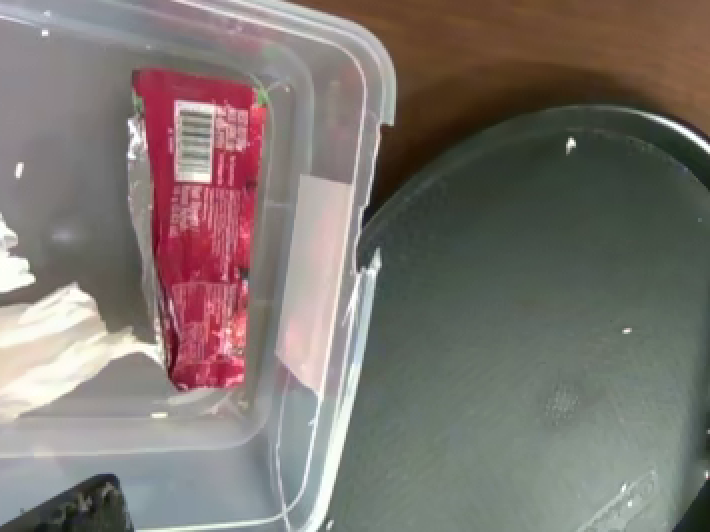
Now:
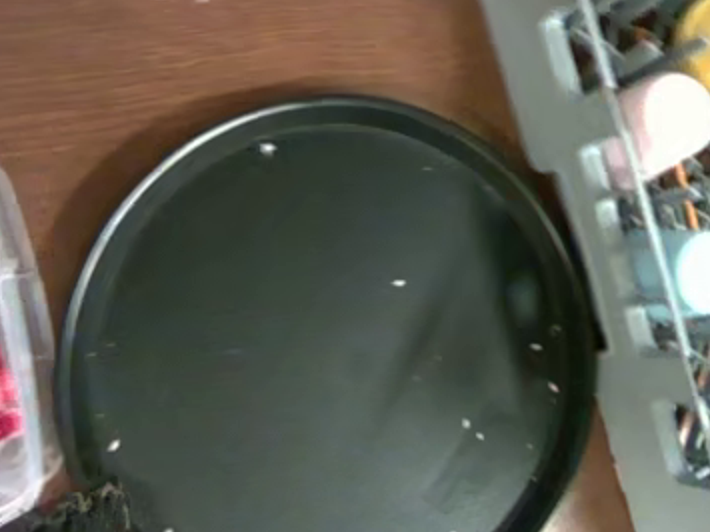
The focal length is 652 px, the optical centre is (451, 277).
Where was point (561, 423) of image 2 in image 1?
[700, 512]
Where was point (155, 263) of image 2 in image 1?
[419, 234]
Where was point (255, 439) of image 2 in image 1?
[441, 449]
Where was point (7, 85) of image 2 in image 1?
out of view
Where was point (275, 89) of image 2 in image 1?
[596, 76]
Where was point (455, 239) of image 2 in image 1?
[691, 301]
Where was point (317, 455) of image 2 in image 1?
[488, 481]
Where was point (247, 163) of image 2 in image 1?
[546, 153]
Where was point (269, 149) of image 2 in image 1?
[570, 144]
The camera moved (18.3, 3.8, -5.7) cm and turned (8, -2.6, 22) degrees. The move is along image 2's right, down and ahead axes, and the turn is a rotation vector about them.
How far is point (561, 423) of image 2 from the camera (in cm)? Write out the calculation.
Match in image 1: (700, 512)
Lens distortion: small
Without the rotation = (700, 512) rotated by (-8, 2.6, -22) degrees = (842, 497)
Parallax in x = 842 - 561 = 281 px
Pixels from centre = 842 - 451 = 391 px
Depth = (focal length · move right - pixels from centre · move ahead) / parallax = (652 · 18.3 - 391 · (-5.7)) / 281 = (11931.6 - (-2228.7)) / 281 = 14160.3 / 281 = 50.4 cm
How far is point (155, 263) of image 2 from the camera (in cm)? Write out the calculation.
Match in image 1: (419, 234)
Lens distortion: small
Without the rotation = (419, 234) rotated by (-8, 2.6, -22) degrees = (451, 332)
Parallax in x = 451 - 155 = 296 px
Pixels from centre = 451 - 451 = 0 px
Depth = (focal length · move right - pixels from centre · move ahead) / parallax = (652 · 18.3 - 0 · (-5.7)) / 296 = (11931.6 - 0) / 296 = 11931.6 / 296 = 40.3 cm
